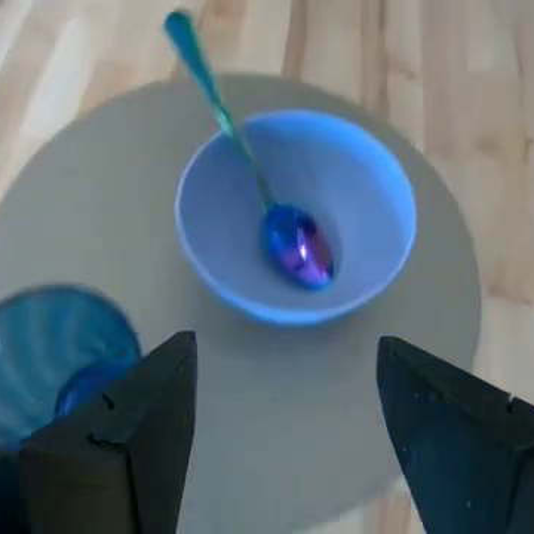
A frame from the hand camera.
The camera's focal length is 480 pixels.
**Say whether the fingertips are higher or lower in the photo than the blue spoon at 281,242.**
Lower

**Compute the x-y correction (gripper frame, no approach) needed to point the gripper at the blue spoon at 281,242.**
Right by 0.011 meters and down by 0.041 meters

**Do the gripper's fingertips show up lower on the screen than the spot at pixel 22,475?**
No

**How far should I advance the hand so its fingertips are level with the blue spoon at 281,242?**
Approx. 0.228 meters

